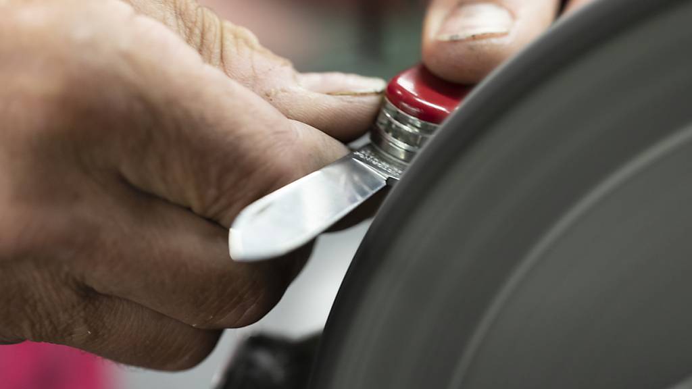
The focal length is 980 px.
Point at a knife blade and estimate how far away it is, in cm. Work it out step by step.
Location: (310, 204)
Endpoints: (230, 250), (392, 159)
Apparent size = √((392 − 230)² + (250 − 159)²) = 186 px
Real size ≈ 4.4 cm
Depth = focal length × real size ÷ apparent size = 980 × 4.4 ÷ 186 = 23.2 cm
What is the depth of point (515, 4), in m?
0.34
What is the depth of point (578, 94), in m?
0.22
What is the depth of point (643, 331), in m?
0.23
